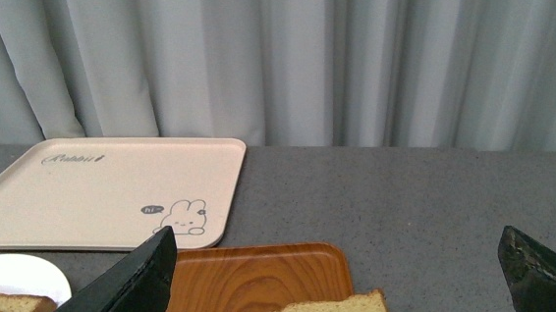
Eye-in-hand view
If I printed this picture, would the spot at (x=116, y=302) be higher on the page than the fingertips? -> No.
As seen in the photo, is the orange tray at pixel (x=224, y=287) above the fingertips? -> No.
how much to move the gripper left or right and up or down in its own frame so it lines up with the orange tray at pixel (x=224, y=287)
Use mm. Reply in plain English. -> Aligning the claw with the orange tray at pixel (x=224, y=287) in the gripper frame takes 91 mm to the left and 283 mm down.
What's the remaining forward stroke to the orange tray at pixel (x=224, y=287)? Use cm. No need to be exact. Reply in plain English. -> The remaining forward travel before the fingers are even with the orange tray at pixel (x=224, y=287) is 22 cm.
